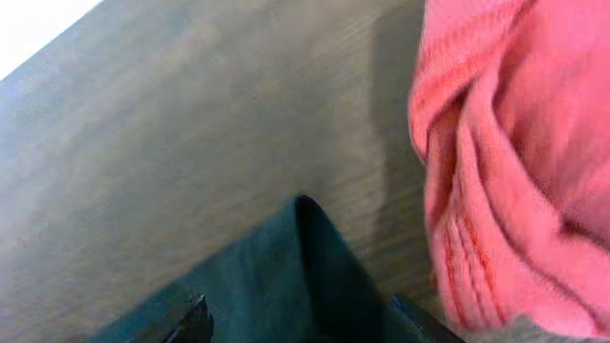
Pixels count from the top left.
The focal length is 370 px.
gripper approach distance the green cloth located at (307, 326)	11 millimeters
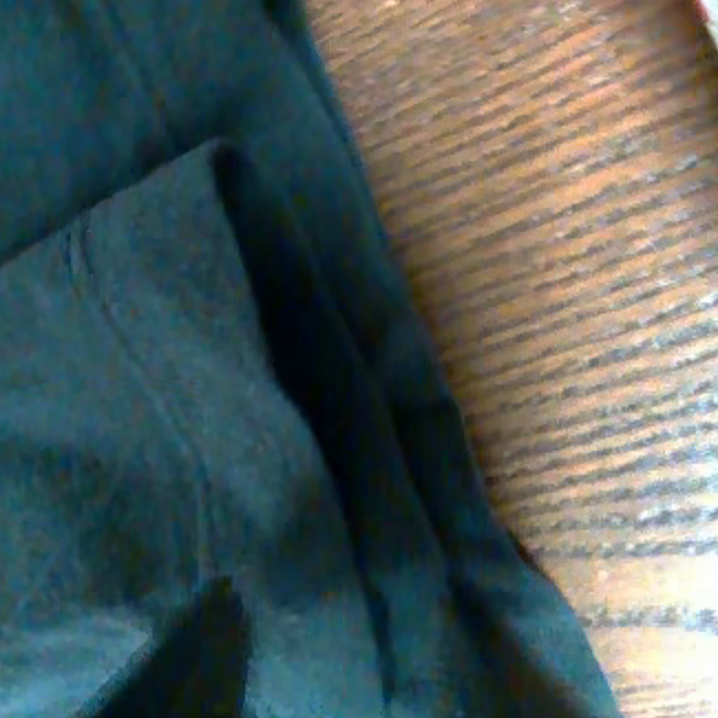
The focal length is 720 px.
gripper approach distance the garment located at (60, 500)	30 millimeters
